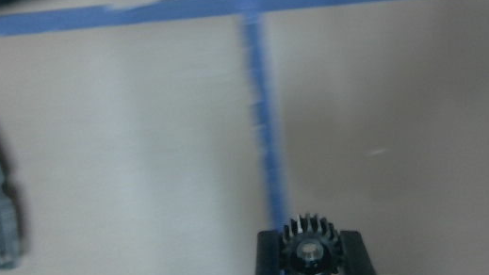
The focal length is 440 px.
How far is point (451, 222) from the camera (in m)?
0.203
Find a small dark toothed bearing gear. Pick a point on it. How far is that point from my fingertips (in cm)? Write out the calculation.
Where the fingertips would meet: pixel (308, 258), depth ≈ 16.0 cm
Small dark toothed bearing gear: pixel (311, 250), depth ≈ 14.2 cm
Forward = object depth − fingertip depth = 14.2 − 16.0 = -1.8 cm
Right of the fingertips ≈ -0.1 cm
Down from the fingertips ≈ -0.9 cm
Distance = √(forward² + right² + down²) = √((-1.8)² + (-0.1)² + (-0.9)²) = 2.0 cm
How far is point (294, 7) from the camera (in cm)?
18.5
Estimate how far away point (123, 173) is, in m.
0.208
